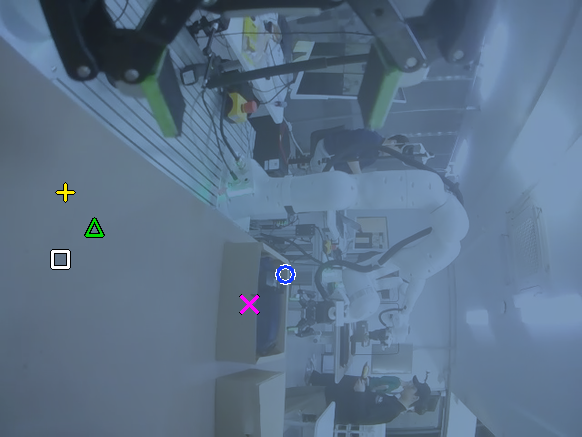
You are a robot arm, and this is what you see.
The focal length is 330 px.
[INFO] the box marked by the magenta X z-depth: 23.9 in
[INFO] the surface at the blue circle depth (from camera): 31.5 in
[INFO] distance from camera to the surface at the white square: 11.3 in
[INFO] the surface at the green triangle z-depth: 13.4 in
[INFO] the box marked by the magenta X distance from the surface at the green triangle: 13.7 in
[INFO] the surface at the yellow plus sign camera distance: 11.8 in
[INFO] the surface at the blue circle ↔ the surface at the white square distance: 22.6 in
